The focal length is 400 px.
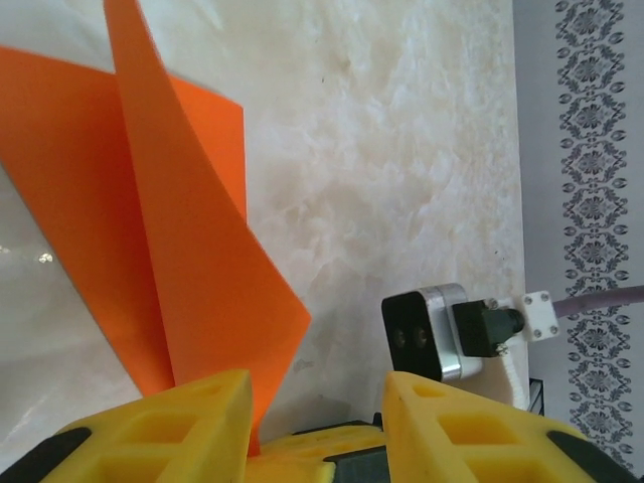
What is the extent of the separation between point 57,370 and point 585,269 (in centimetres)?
61.3

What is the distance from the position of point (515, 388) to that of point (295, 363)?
89 mm

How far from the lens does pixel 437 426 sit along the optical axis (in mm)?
67

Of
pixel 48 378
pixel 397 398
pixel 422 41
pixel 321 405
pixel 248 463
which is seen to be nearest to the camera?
pixel 397 398

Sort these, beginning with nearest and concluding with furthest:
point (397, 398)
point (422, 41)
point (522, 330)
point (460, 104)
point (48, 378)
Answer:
point (397, 398) → point (48, 378) → point (522, 330) → point (422, 41) → point (460, 104)

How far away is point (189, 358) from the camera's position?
123 millimetres

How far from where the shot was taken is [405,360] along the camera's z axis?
169 mm

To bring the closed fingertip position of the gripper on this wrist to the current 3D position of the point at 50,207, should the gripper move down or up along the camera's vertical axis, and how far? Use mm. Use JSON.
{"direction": "up", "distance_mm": 44}

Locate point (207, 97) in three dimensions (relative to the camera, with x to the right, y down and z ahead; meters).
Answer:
(-0.039, -0.053, 0.142)

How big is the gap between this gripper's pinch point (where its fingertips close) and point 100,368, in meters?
0.066

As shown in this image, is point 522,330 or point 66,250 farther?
point 522,330

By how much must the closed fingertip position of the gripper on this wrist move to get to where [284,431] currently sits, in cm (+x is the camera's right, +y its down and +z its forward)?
(-1.4, 4.6, 7.7)

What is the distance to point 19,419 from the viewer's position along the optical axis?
9.8cm

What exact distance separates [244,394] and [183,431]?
0.052 ft

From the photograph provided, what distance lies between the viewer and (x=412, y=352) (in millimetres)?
165

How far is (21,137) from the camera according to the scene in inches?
3.88

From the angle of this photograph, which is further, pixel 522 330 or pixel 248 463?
pixel 522 330

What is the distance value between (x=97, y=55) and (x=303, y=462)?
0.441ft

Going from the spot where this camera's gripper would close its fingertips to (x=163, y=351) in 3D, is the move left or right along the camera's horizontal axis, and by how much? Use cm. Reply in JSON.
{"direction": "left", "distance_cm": 5.0}

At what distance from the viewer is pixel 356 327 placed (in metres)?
0.214

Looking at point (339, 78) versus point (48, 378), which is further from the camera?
point (339, 78)

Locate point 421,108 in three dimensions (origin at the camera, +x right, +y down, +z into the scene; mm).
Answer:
(75, -97, 280)

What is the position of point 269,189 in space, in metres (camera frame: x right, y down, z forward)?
(-0.019, -0.023, 0.166)

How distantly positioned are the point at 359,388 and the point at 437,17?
279 millimetres

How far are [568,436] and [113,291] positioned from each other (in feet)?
0.375

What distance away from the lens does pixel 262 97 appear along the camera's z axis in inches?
6.41

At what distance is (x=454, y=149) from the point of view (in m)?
0.327
